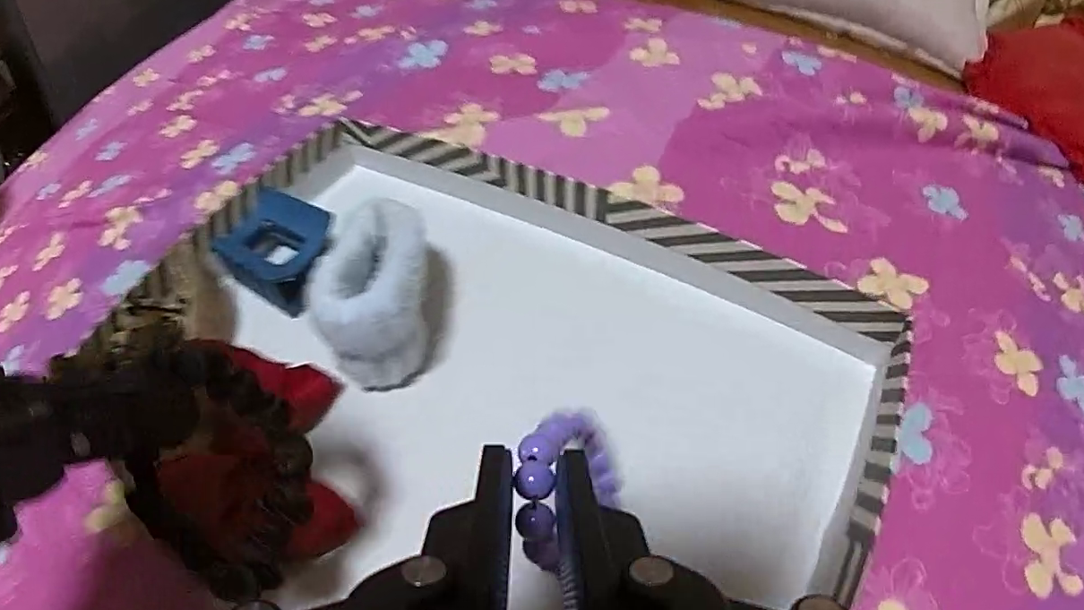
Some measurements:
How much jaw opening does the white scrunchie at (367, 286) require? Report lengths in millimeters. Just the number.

45

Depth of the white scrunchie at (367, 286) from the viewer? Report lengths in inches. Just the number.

8.1

